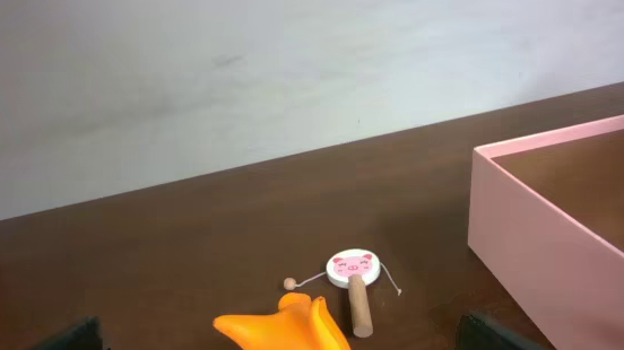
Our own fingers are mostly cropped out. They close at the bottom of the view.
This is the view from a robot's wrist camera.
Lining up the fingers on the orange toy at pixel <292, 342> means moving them 0.005 meters to the right and 0.103 meters down.
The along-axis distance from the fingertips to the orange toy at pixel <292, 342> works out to 0.093 meters.
